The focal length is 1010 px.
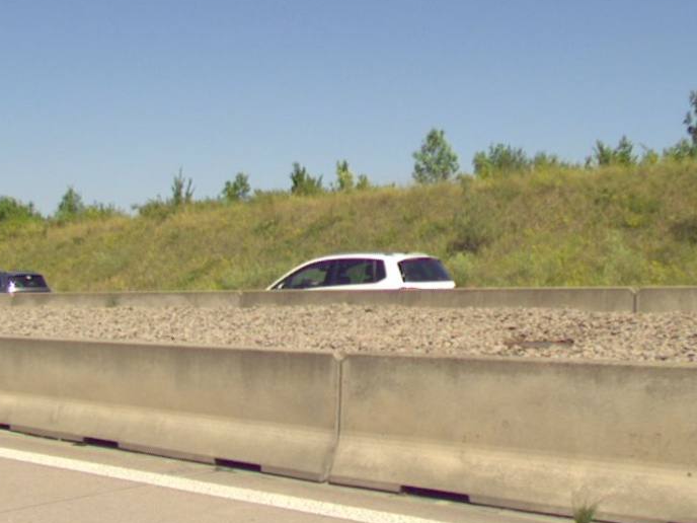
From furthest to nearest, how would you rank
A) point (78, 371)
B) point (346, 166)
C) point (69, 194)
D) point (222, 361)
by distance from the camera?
point (69, 194), point (346, 166), point (78, 371), point (222, 361)

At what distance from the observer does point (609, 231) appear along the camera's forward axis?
1412 inches

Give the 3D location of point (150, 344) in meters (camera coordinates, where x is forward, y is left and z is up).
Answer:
(11.71, 2.33, -0.94)

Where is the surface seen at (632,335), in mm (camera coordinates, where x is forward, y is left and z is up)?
(9097, -2524, -647)

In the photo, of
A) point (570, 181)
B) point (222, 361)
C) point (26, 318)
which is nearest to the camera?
point (222, 361)

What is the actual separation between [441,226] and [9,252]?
3384cm

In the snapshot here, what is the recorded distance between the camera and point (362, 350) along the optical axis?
980 cm

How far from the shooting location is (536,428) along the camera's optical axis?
274 inches

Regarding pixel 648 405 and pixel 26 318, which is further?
pixel 26 318

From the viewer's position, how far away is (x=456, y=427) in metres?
7.36

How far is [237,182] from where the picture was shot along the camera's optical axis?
56389 mm

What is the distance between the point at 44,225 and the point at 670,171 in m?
46.8

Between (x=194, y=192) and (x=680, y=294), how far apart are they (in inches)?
2151

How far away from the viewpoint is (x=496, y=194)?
41.7m

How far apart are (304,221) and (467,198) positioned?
8901 millimetres

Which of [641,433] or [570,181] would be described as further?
[570,181]

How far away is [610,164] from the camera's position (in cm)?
4261

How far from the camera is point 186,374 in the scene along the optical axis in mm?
9262

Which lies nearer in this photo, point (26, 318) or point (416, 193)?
point (26, 318)

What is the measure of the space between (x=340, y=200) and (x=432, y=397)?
40602 millimetres

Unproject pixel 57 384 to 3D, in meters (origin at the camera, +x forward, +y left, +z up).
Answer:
(10.62, 3.11, -1.28)

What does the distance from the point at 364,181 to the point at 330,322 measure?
40.0m

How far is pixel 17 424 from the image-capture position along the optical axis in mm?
10850
